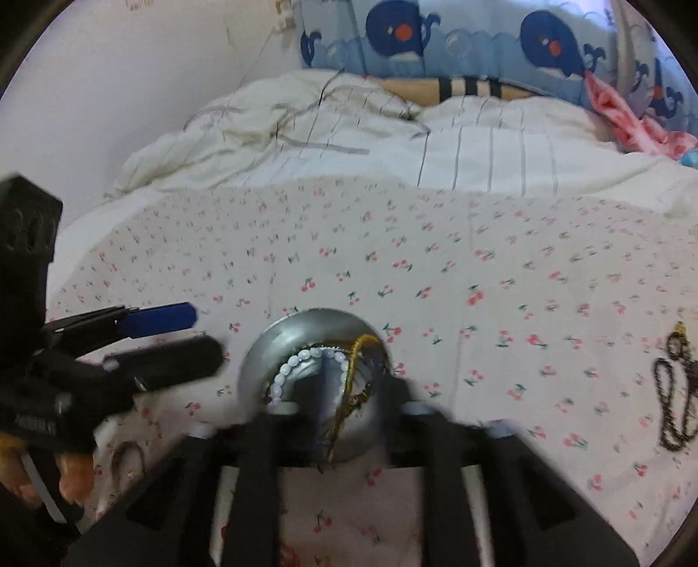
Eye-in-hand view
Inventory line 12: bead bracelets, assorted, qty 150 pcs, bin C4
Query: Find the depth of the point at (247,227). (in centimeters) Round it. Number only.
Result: 37
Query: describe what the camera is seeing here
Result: A metal bowl holding beaded bracelets or similar jewellery sits on a cherry-print bed sheet, with more beads off to the right, rumpled striped bedding behind and black gripper parts in the foreground.
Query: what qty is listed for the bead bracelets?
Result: 150 pcs
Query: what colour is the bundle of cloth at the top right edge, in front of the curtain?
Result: pink
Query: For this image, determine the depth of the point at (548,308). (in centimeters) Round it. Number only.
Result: 18
